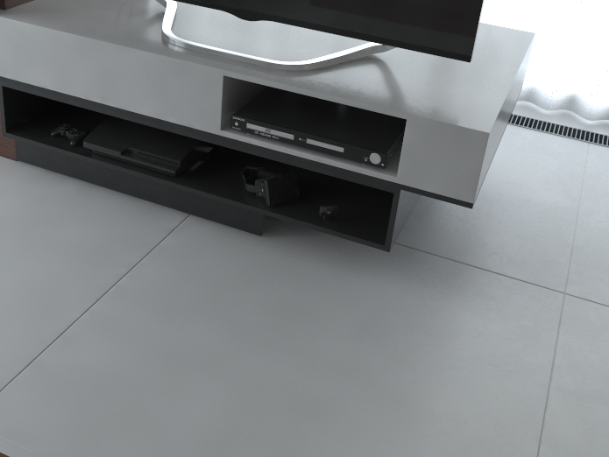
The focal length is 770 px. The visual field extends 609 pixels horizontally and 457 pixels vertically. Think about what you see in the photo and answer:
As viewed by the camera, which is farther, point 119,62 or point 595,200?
point 595,200

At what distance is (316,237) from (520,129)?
48.0 inches

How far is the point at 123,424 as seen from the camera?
1600mm

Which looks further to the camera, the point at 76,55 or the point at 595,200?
the point at 595,200

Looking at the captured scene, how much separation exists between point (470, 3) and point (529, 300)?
80 centimetres

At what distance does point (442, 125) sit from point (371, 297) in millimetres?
505

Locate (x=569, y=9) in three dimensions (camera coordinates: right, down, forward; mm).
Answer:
(1039, -861, 3019)

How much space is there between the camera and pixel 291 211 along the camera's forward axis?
2.11 m

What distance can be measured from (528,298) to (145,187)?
3.69 feet

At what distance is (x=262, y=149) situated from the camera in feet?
6.60

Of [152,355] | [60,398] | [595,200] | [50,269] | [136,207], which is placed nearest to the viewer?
[60,398]

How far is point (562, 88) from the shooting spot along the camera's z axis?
10.4ft

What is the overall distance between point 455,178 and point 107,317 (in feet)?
2.93

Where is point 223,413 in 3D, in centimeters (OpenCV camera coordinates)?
(-17, 38, 165)

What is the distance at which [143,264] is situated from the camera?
206 cm

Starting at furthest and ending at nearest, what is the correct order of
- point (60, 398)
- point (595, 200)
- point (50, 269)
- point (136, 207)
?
point (595, 200) → point (136, 207) → point (50, 269) → point (60, 398)

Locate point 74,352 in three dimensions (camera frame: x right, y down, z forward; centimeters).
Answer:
(-52, 28, 176)

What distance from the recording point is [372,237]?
2.04 metres

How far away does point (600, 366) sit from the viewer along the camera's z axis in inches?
75.3

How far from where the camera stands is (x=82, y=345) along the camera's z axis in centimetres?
178

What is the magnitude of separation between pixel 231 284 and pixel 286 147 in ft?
1.26

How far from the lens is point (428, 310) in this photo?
2022 mm
